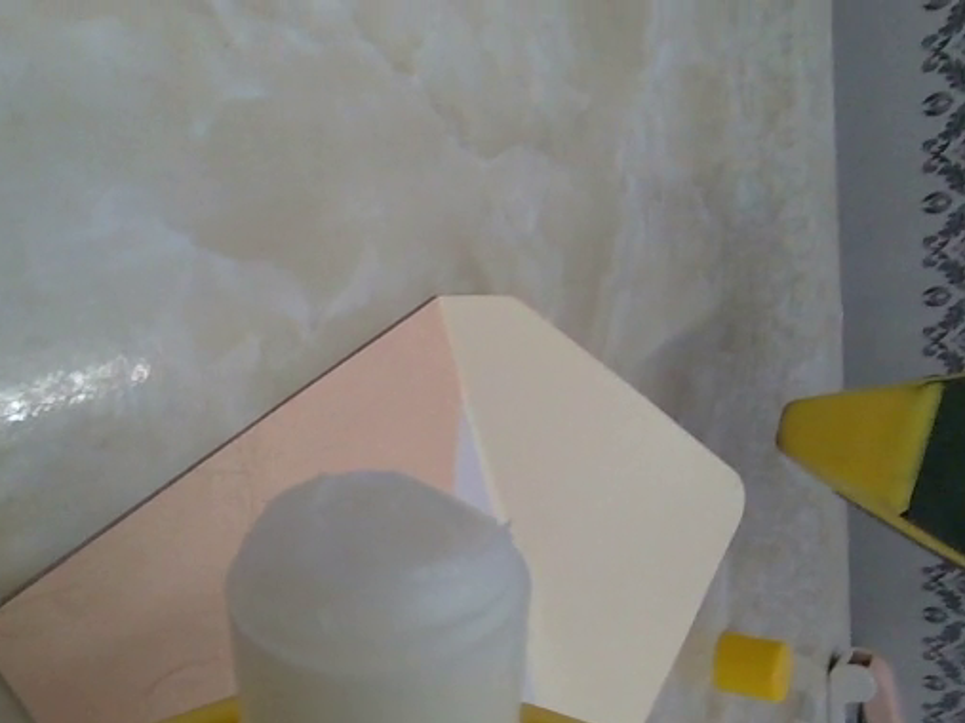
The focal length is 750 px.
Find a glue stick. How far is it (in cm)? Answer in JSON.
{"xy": [379, 594], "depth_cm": 5.2}
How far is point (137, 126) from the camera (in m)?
0.113
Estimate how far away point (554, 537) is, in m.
0.206
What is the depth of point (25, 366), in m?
0.102
